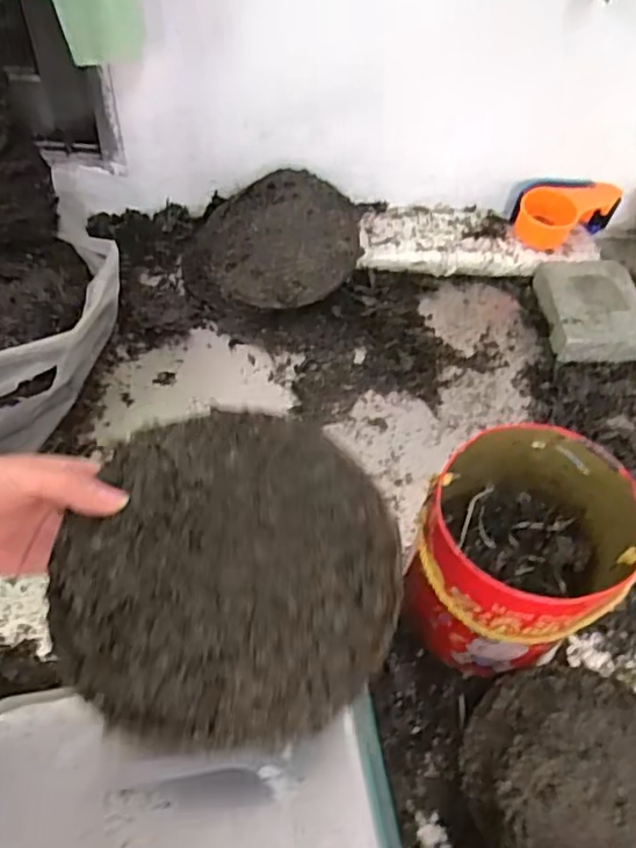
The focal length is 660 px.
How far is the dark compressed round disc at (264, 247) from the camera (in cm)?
87.3
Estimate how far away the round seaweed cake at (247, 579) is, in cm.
37.9
